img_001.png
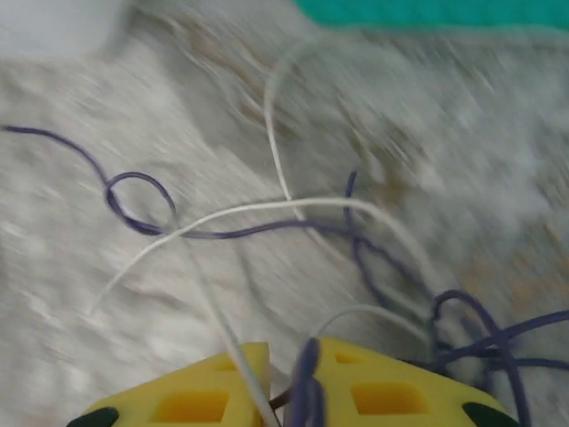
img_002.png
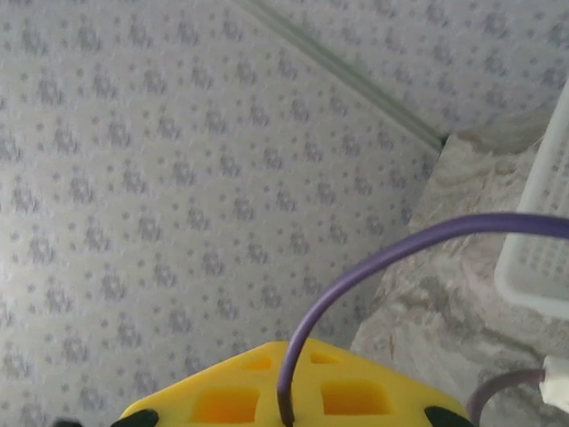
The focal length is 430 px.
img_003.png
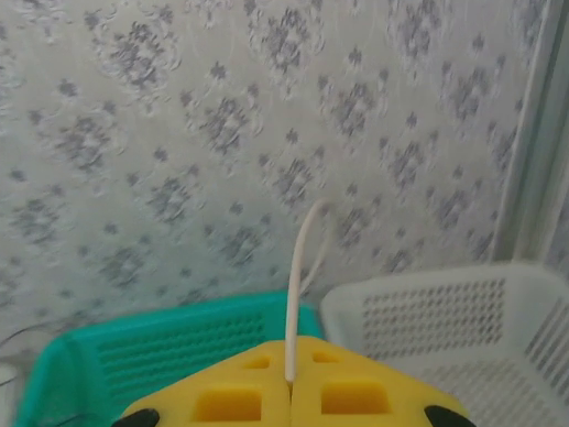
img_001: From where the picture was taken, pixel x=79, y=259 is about 153mm away.
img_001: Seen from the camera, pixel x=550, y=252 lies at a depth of 124mm.
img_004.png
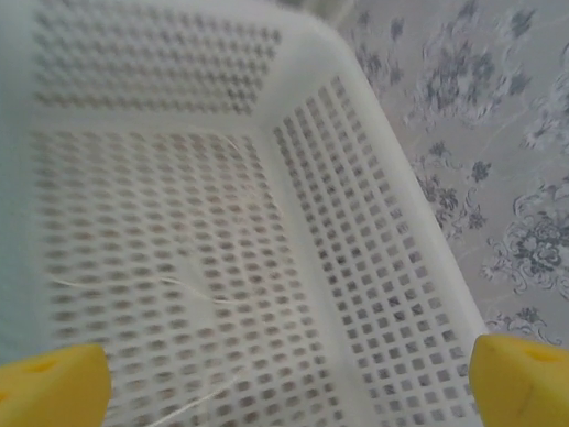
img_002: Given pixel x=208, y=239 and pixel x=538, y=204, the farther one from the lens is pixel x=208, y=239.
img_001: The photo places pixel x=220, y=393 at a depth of 72mm.
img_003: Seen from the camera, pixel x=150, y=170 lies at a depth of 372mm.
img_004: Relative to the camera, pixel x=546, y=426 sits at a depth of 70mm.
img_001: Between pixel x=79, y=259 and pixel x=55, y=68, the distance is 90mm.
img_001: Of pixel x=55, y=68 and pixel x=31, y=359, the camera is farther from pixel x=55, y=68.
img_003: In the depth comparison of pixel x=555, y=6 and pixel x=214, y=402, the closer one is pixel x=214, y=402.
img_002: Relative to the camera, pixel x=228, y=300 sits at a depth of 800mm.
